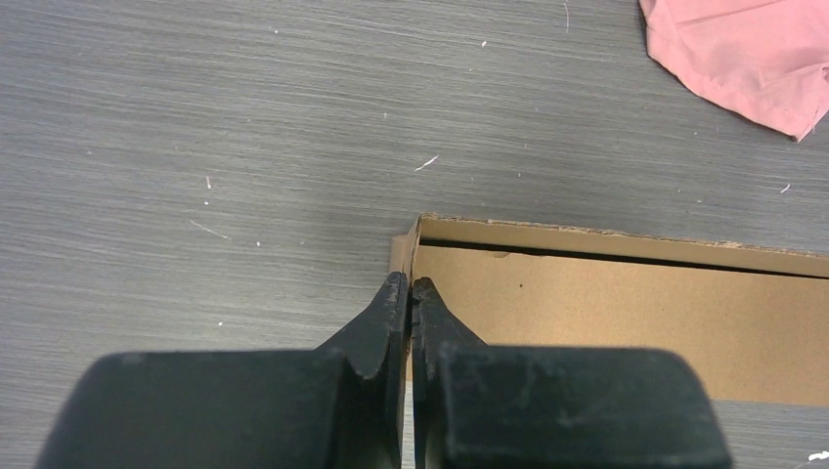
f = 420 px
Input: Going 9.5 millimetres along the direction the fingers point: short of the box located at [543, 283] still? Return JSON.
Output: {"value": true}
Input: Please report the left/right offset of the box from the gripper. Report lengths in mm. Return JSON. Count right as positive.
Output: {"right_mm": 60}
